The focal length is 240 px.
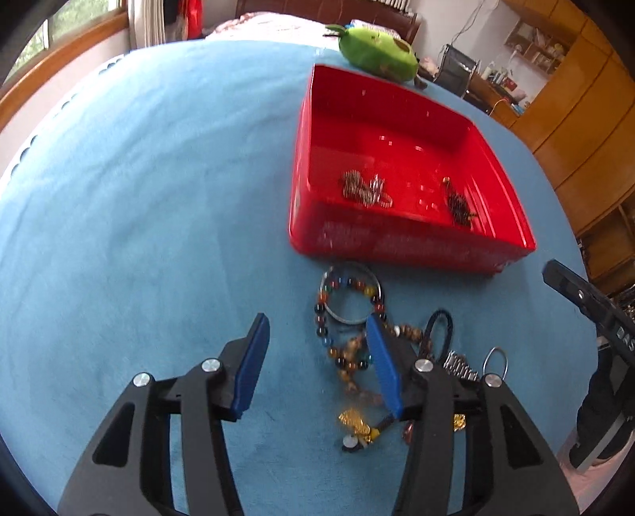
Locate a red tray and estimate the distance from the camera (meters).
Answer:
(412,245), 0.170 meters

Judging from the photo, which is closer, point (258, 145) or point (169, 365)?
point (169, 365)

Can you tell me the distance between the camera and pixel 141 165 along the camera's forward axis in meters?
0.186

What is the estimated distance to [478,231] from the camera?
259 millimetres

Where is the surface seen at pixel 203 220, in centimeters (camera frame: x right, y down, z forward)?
(-9.3, -3.3, 18.0)

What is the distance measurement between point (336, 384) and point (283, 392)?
37mm

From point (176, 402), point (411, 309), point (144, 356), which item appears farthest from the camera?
point (411, 309)

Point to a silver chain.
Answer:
(364, 190)

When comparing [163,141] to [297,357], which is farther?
[163,141]

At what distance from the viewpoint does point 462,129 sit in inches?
11.32

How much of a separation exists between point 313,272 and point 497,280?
22.7 cm

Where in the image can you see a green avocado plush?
(376, 52)

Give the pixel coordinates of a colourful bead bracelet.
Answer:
(348, 285)

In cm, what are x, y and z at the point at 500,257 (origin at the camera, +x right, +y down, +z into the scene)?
(17.2, -0.4, 18.6)

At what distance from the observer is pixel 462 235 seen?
156 mm

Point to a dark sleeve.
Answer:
[599,405]

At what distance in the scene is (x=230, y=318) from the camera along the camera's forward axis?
156 mm

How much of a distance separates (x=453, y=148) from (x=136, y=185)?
0.430 m

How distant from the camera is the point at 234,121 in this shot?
23.7 centimetres

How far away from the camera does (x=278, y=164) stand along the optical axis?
0.221 meters

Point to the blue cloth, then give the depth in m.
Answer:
(139,198), 0.172 m

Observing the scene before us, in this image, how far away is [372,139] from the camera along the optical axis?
280 millimetres

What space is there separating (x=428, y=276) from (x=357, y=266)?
7.2 centimetres
